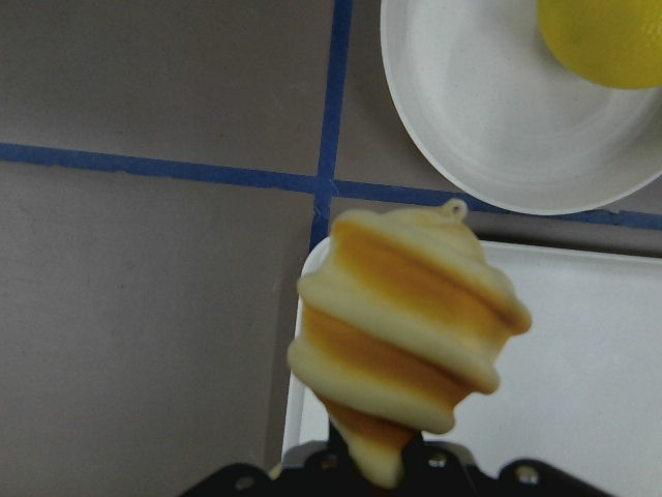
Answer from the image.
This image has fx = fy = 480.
**Does the spot at x=601, y=463 fall at a range of less than 16 centimeters from the camera? Answer yes or no.**
No

**Answer this for the image: the spot at x=460, y=406 closer to the camera than the spot at x=321, y=16? Answer yes or no.**
No

**Depth estimate for the spot at x=153, y=347, please. Use a full sentence.**
The camera depth at the spot at x=153, y=347 is 30.2 centimeters.

**Does the gap between the lens and the spot at x=136, y=444 exceed 15 centimeters? Answer yes or no.**
Yes

**What is the Euclidean distance between the spot at x=601, y=463 and the spot at x=19, y=463? Use a full sentence.**
The actual distance between the spot at x=601, y=463 and the spot at x=19, y=463 is close to 40.3 centimeters.

